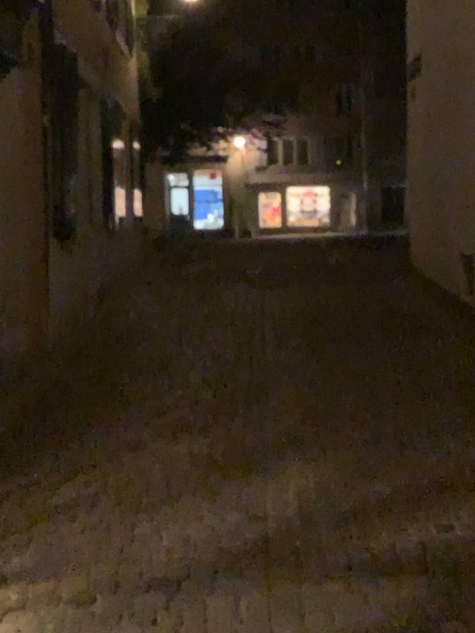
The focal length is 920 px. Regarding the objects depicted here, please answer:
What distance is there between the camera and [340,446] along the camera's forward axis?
4.52 meters

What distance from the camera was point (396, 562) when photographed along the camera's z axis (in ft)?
10.8

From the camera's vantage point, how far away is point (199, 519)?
3.73 meters

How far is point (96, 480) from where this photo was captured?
4.14m

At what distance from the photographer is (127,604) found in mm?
3045

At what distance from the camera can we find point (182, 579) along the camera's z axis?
3.23m
